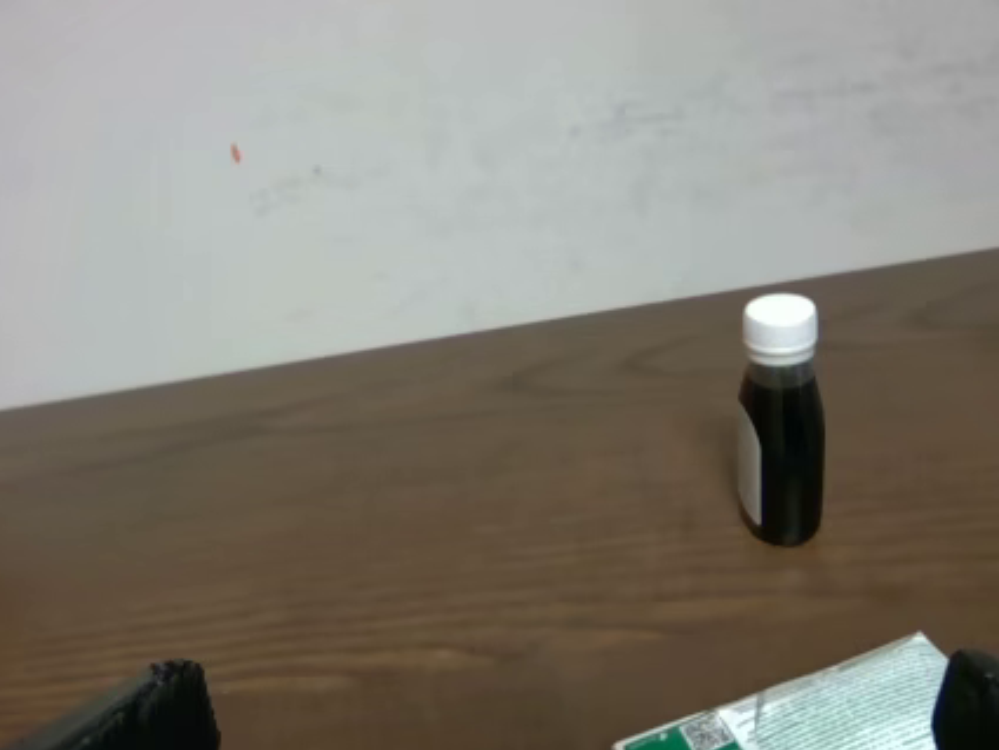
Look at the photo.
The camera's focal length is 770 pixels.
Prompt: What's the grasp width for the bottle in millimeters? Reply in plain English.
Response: 35 mm wide.

